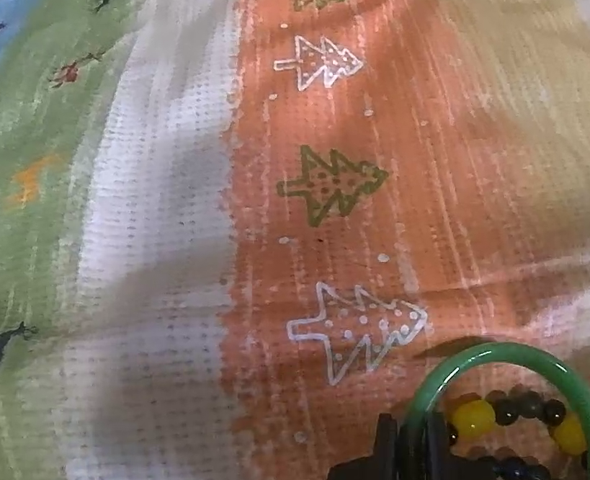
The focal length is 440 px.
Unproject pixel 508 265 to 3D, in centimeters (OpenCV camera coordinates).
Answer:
(7.4, 0.8, 14.2)

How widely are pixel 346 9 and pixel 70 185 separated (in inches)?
6.45

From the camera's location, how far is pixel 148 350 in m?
0.134

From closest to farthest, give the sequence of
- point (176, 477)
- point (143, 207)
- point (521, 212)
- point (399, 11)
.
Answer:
point (176, 477)
point (521, 212)
point (143, 207)
point (399, 11)

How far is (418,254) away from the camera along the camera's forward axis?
0.497 feet

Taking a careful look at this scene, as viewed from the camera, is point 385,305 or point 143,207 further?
point 143,207

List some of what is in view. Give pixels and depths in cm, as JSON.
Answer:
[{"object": "cloth", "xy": [331, 135], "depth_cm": 18.3}]

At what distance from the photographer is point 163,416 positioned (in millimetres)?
129

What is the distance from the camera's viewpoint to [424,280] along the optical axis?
0.144 metres

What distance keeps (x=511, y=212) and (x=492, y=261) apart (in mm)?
24

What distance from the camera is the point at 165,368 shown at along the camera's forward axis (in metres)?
0.132

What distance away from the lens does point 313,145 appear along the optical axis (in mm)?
181

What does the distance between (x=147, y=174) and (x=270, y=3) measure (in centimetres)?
12.2

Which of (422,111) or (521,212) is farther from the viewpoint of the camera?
(422,111)

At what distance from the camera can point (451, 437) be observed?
124 millimetres

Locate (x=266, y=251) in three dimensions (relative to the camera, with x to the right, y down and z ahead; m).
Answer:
(-0.010, 0.004, 0.160)

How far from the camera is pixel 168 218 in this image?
0.563 ft

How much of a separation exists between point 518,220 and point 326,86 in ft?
0.340
